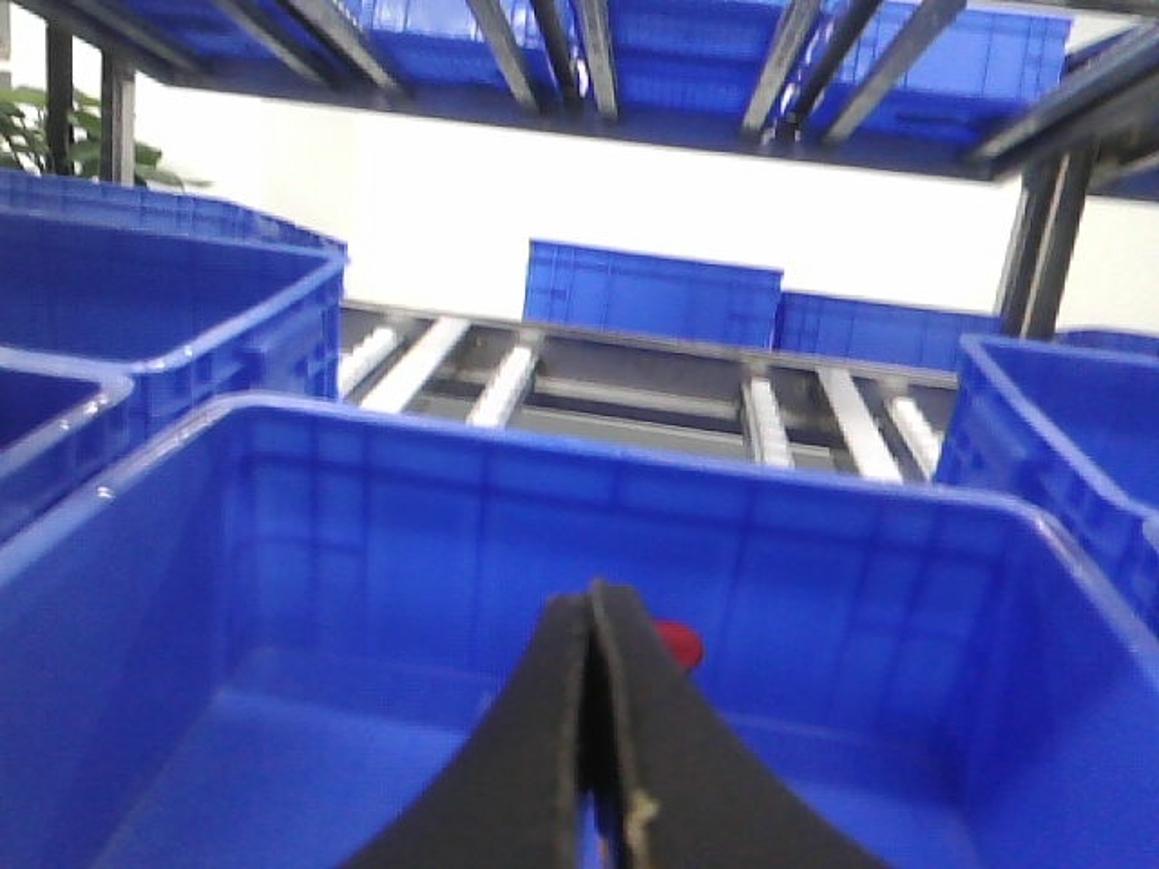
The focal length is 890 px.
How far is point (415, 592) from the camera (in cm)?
50.2
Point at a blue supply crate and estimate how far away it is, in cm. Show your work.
Location: (613, 290)
Edge pixels: (528, 280), (774, 310)
Apparent size = √((774 − 528)² + (310 − 280)²) = 248 px
Actual size ≈ 43.5 cm
Depth = focal length × actual size / apparent size = 890 × 43.5 / 248 = 156.1 cm
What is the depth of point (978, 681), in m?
0.47
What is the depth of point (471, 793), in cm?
7.1
